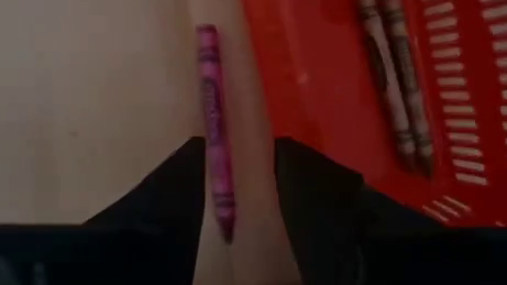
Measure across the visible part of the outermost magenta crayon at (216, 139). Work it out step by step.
True size ≈ 9.7 cm
Edge pixels: (206, 24), (226, 242)
Apparent size = √((226 - 206)² + (242 - 24)²) = 219 px
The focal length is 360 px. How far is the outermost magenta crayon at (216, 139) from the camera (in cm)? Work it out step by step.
Distance = focal length × true size / apparent size = 360 × 9.7 / 219 = 15.9 cm
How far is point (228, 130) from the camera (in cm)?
15.8
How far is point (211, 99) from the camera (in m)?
0.152
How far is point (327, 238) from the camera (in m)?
0.073
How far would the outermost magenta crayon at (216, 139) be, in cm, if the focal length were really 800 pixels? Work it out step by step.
Distance = focal length × true size / apparent size = 800 × 9.7 / 219 = 35.4 cm
